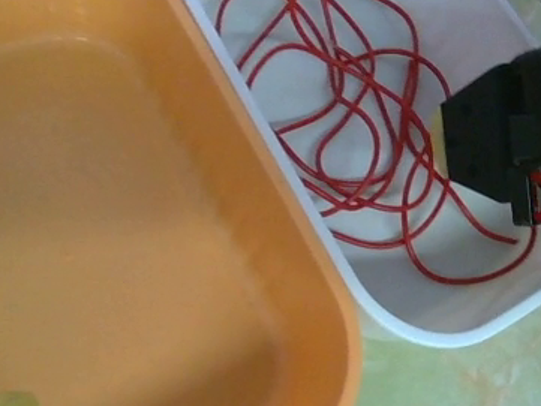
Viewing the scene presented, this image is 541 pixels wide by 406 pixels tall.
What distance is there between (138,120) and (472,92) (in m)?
0.160

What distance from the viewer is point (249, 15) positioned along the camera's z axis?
1.093ft

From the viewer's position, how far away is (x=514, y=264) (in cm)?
30.5

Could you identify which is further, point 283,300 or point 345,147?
point 345,147

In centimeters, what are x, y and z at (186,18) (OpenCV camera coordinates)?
(-3.5, -7.8, 25.3)

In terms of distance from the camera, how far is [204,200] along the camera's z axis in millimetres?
287

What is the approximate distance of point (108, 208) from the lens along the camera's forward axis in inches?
10.99

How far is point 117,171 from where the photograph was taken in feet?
0.940

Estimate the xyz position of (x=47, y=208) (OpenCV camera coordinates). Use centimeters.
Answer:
(-10.0, 0.3, 27.3)

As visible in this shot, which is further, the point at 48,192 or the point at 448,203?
the point at 448,203

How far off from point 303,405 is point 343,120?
0.157 metres

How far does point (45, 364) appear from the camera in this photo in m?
0.250

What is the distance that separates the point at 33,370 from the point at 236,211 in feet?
0.352

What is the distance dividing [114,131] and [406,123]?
0.159m

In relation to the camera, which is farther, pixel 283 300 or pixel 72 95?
pixel 72 95

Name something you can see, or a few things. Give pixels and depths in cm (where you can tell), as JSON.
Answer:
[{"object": "orange tub", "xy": [60, 220], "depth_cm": 27.3}, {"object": "red wire", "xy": [334, 104]}]

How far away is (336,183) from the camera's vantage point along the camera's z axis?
1.015 ft

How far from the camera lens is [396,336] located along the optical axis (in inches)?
9.07
